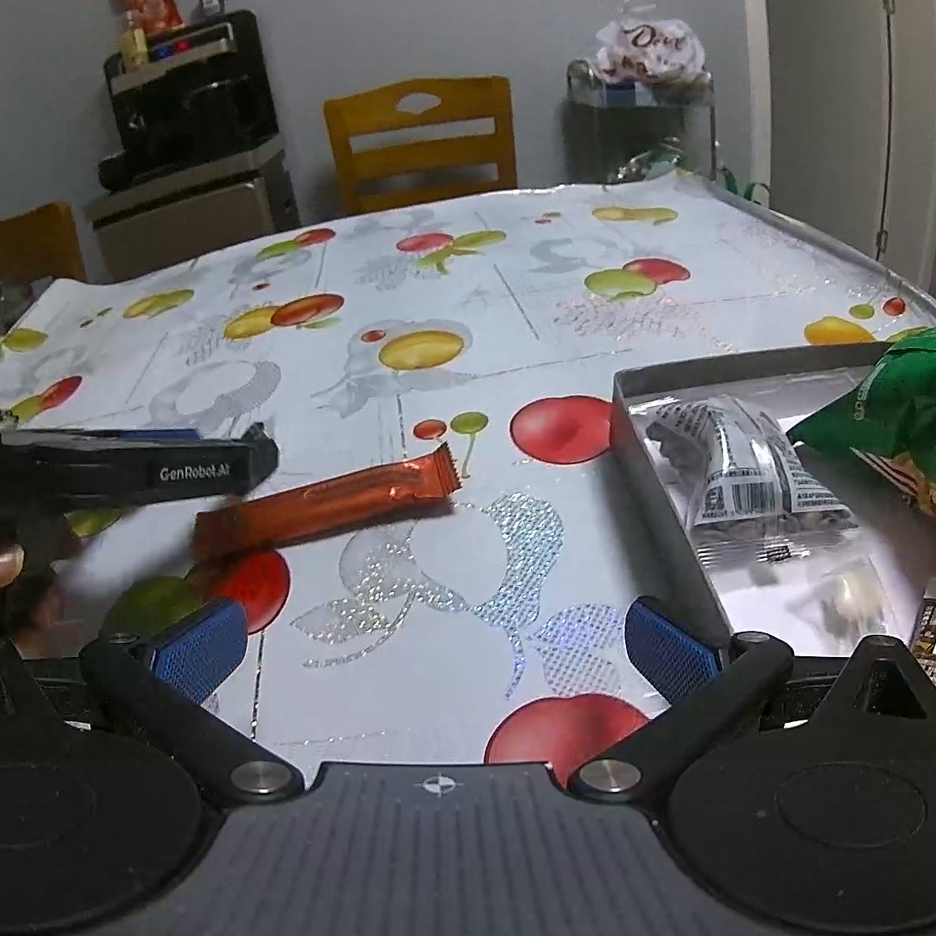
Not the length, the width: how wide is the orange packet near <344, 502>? Something like 2.4 cm.
